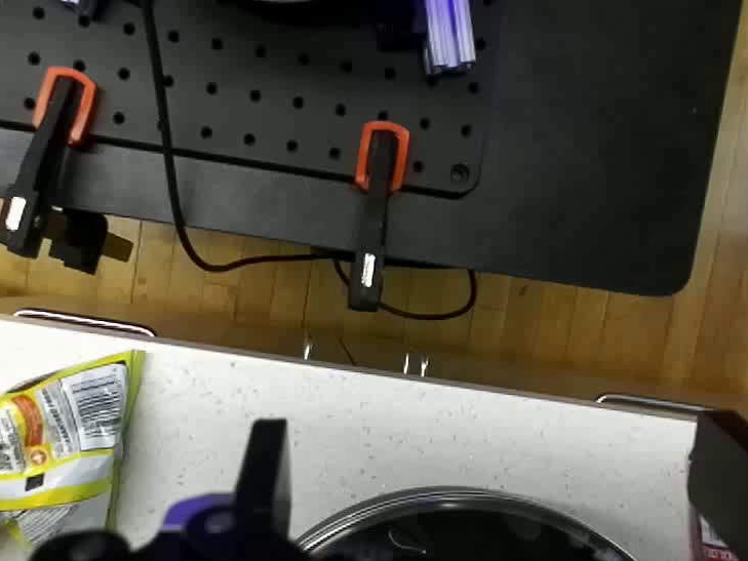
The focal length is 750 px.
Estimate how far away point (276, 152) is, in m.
0.446
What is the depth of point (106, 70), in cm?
43.4
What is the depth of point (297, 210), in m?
0.460
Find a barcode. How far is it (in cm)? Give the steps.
Pixel: (94, 388)
Endpoints: (90, 369), (113, 446)
Size in pixels = √((113 − 90)² + (446 − 369)²) = 80 px
Actual size ≈ 4.2 cm
Distance = focal length × actual size ÷ size in pixels = 750 × 4.2 ÷ 80 = 39.4 cm
